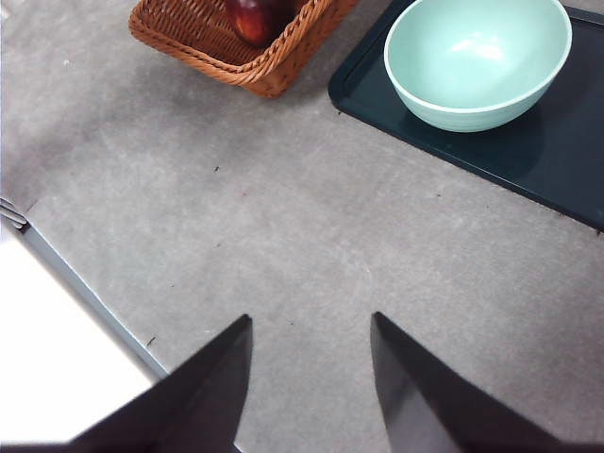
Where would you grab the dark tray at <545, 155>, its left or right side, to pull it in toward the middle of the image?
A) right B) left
B
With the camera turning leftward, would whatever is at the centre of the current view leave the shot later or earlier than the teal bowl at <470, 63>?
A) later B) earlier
A
